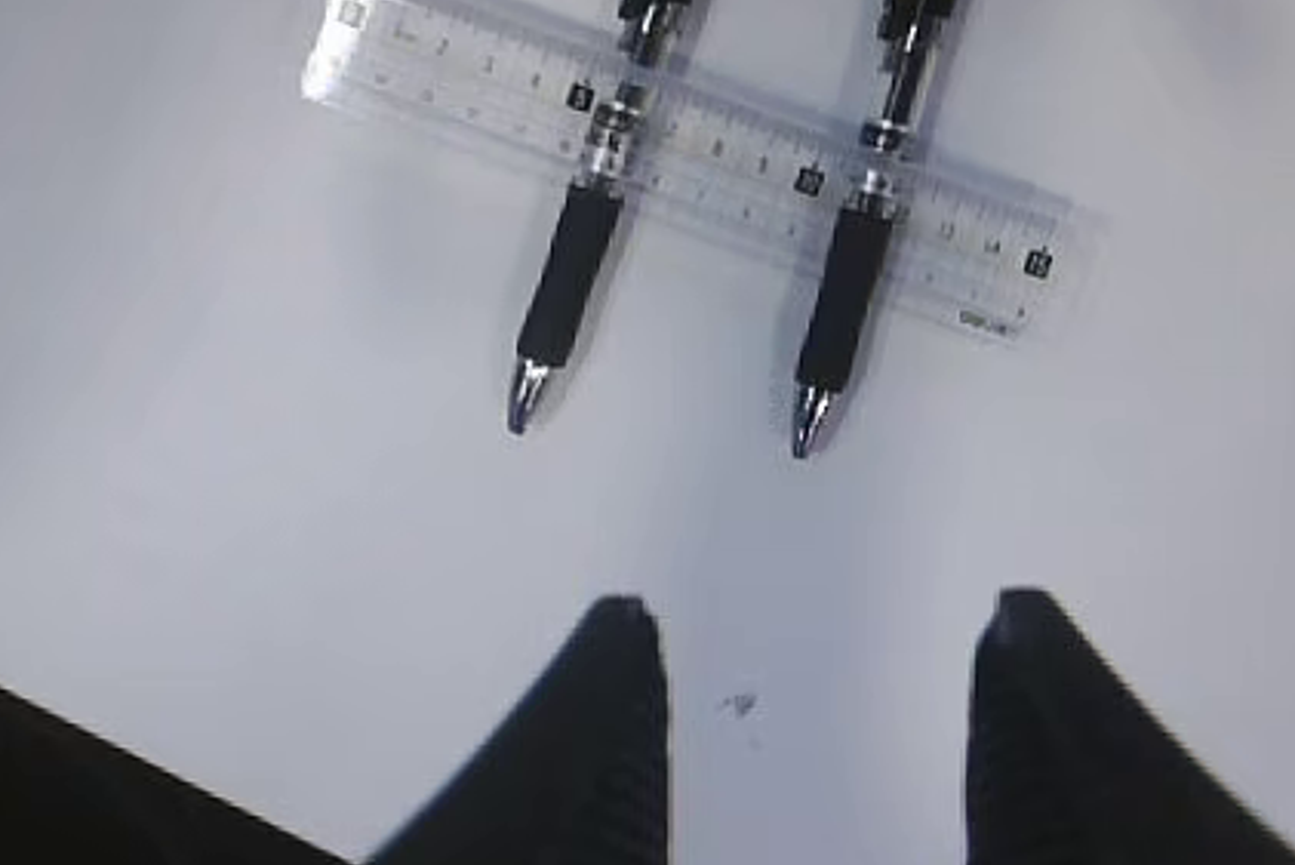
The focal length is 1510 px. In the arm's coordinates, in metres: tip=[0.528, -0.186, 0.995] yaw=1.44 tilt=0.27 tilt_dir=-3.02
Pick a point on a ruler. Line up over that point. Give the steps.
Ruler: pixel (693, 140)
Where the gripper would land: (854, 285)
Error right in the image ~ -0.033 m
Error up in the image ~ 0.030 m
Image right, in the arm's axes = (cos(yaw), sin(yaw)) = (cos(1.44), sin(1.44)) = (0.130, 0.991)
Image up, in the arm's axes = (-sin(yaw), cos(yaw)) = (-0.991, 0.130)
Move = error right * image right + error up * image up = -0.033 * (0.130, 0.991) + 0.030 * (-0.991, 0.130) = (-0.034, -0.029) m
Goal = tip + move = (0.528, -0.186) + (-0.034, -0.029) = (0.494, -0.215) m
Distance to move = sqrt((-0.034)**2 + (-0.029)**2) = 0.045 m
Already lined up (within 0.02 m)? 0.045 >= 0.02, so no
